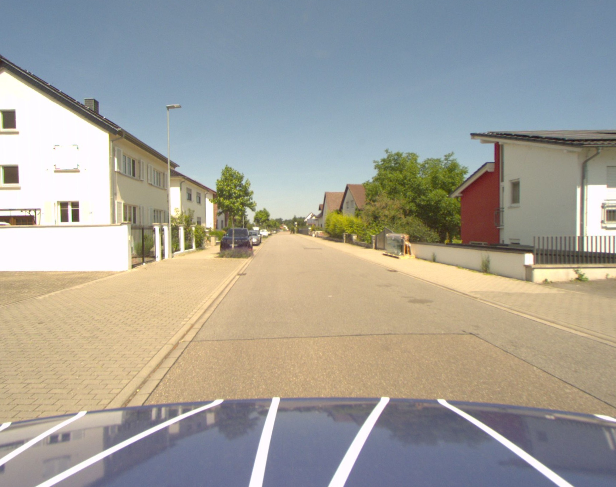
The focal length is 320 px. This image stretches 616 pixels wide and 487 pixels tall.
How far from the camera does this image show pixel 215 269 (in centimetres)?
1330

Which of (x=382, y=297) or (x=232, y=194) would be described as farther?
(x=232, y=194)

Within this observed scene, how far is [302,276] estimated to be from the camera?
36.8ft

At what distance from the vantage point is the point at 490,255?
37.3 ft

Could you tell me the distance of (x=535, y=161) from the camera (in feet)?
47.8

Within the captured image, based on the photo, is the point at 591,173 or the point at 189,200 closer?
the point at 591,173

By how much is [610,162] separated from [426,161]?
75.7ft

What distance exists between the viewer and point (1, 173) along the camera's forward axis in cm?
1500

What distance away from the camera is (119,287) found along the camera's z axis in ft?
29.8

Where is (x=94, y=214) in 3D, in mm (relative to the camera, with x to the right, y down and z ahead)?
(-11093, -1472, 15533)

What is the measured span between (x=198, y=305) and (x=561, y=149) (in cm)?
1409

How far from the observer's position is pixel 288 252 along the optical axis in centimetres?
2140

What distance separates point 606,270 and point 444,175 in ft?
86.7

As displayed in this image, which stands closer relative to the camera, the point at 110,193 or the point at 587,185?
the point at 587,185

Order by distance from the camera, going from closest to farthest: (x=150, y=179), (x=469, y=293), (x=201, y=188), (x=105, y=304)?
(x=105, y=304)
(x=469, y=293)
(x=150, y=179)
(x=201, y=188)

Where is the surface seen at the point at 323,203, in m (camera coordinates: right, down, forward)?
(3.15, -9.32, 75.42)

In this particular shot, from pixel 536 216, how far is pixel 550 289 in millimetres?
6365

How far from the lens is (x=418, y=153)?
3895 centimetres

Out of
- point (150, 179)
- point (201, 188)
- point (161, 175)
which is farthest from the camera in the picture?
point (201, 188)

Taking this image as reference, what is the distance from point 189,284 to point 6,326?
15.7 ft

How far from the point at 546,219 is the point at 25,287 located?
18.8 meters

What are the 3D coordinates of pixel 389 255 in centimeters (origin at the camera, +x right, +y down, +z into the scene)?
(424, 66, 1798)

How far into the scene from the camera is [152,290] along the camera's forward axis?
8.81 m
